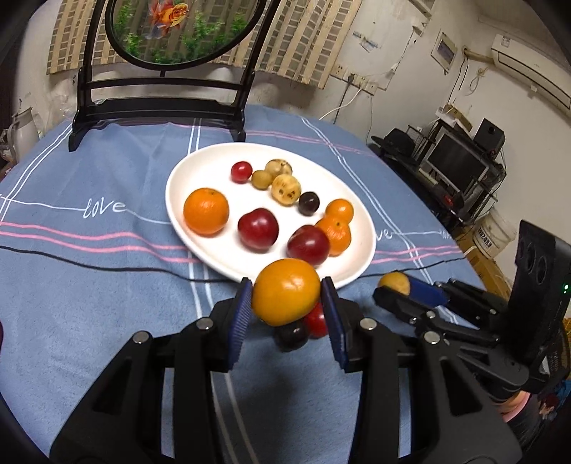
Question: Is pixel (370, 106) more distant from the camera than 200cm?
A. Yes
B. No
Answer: B.

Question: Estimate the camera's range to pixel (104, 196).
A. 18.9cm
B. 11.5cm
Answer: A.

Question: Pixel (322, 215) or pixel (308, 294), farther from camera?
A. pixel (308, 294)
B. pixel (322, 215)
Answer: B.

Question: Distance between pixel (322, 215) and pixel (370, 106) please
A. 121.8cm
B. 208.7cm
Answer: A.

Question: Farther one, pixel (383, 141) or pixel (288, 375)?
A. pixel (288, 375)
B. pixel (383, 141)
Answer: B.

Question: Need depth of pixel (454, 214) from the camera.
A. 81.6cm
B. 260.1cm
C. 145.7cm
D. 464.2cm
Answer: A.

